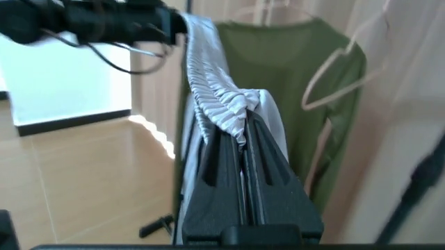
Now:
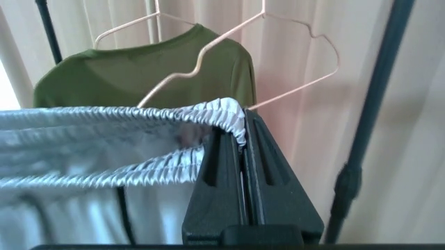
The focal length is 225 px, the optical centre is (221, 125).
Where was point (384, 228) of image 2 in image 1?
out of view
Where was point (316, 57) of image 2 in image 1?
[420, 66]
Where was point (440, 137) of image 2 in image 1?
out of view
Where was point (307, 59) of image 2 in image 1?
[410, 66]
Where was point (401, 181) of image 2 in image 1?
out of view
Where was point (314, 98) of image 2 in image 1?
[407, 107]
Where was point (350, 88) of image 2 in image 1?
out of view
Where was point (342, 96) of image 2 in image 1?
[440, 109]
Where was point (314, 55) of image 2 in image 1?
[419, 63]
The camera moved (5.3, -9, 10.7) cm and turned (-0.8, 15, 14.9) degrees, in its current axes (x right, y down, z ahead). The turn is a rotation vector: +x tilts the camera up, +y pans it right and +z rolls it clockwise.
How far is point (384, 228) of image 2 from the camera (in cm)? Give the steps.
Same point in image 1: out of view, so can't triangulate
Depth ≈ 66.6 cm
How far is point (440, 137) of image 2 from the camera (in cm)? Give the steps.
Same point in image 1: out of view, so can't triangulate
Depth ≈ 51.2 cm
